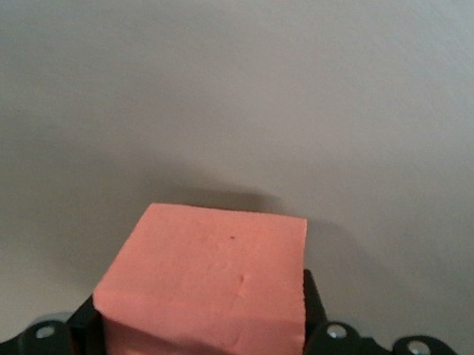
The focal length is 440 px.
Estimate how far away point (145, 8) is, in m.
0.176
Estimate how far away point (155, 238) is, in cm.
14.3
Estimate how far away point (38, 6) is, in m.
0.181
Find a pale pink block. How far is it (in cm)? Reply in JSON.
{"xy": [201, 302], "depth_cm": 11.6}
